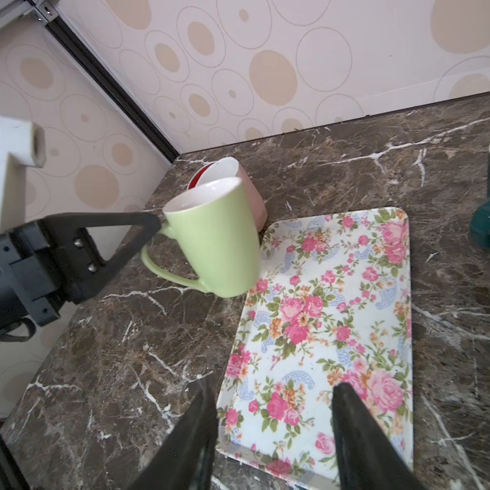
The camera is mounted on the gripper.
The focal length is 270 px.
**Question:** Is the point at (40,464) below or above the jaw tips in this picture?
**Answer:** below

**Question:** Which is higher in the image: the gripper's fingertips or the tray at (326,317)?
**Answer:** the tray at (326,317)

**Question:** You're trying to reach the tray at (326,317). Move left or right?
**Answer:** right

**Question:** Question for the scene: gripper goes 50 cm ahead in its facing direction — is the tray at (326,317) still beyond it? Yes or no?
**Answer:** no

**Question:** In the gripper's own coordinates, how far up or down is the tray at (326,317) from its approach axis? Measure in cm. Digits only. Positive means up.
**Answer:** -13.7

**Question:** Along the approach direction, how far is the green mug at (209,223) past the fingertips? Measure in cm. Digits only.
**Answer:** 16.6

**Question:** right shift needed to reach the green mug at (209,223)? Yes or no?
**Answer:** no

